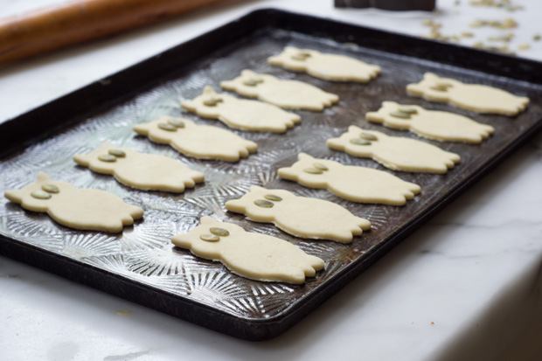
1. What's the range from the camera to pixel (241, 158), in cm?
Roughly 75.7 cm.
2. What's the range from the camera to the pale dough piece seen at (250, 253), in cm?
Roughly 63.0 cm.
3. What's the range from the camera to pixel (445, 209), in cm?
Roughly 70.8 cm.
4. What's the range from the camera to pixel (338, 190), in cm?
Roughly 70.4 cm.
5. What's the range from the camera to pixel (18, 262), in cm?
Roughly 64.8 cm.
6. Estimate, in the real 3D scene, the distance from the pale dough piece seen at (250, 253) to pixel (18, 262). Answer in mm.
Roughly 136 mm.
